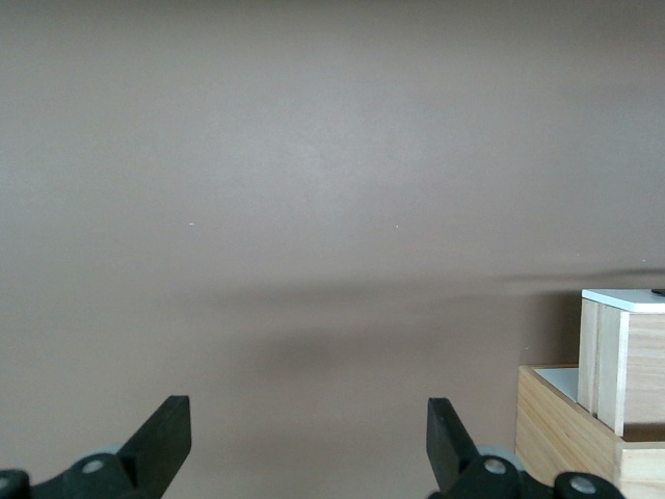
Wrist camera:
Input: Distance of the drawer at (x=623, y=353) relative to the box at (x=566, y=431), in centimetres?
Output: I get 12.7 centimetres.
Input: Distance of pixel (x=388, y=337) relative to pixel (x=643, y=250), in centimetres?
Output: I get 38.0 centimetres.
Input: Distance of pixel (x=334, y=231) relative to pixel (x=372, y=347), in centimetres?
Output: I get 17.4 centimetres.
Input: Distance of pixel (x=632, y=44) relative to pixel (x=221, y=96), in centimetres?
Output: I get 54.6 centimetres.
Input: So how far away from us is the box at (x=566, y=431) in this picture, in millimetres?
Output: Somewhere near 458 millimetres.
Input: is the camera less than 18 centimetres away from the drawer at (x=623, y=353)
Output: nope
